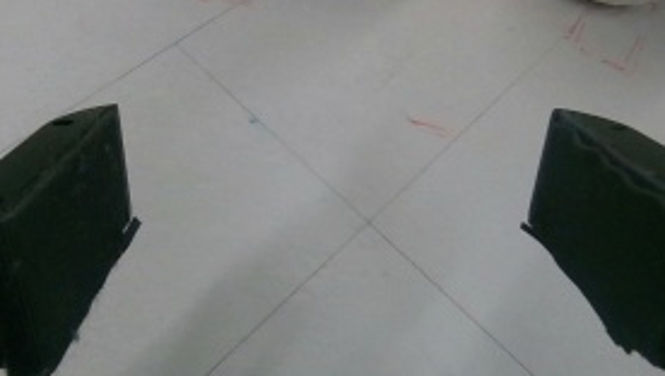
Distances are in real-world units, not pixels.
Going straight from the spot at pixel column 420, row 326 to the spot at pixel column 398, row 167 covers 0.050 meters.
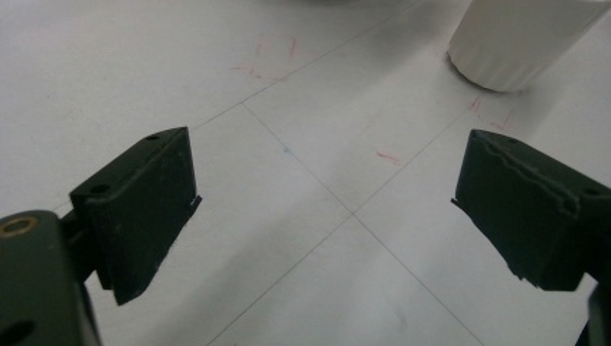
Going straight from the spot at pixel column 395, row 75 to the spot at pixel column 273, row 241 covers 0.139 meters.
